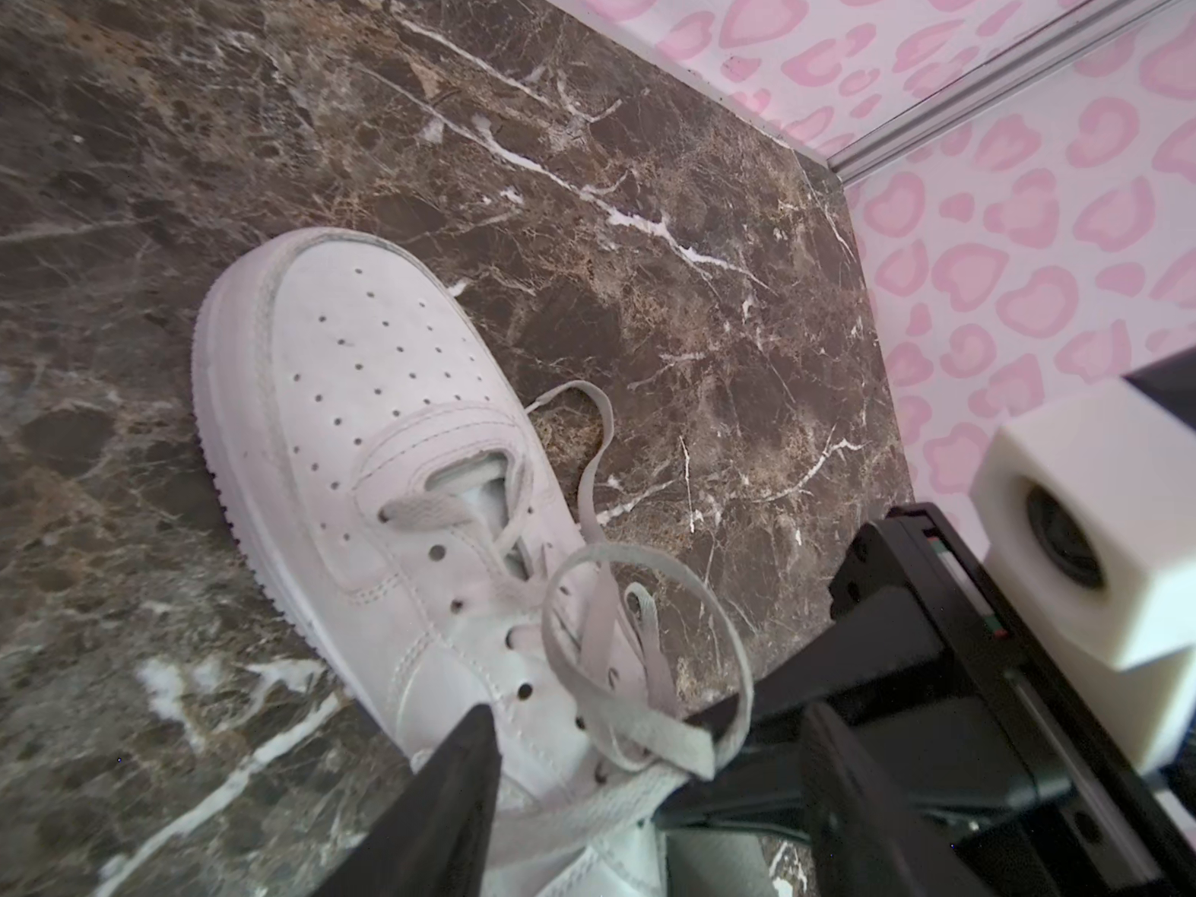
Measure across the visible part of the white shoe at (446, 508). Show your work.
Physical span ≈ 16.7 cm
Edges: (255, 249), (661, 800)
Span in the image = √((661 − 255)² + (800 − 249)²) = 684 px
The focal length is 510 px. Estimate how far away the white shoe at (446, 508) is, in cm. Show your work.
Depth = focal length × physical span / span in the image = 510 × 16.7 / 684 = 12.5 cm
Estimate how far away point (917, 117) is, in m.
0.595
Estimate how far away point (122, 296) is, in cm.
14.8
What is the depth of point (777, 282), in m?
0.452
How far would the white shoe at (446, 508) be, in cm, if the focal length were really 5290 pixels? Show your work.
Depth = focal length × physical span / span in the image = 5290 × 16.7 / 684 = 129.2 cm
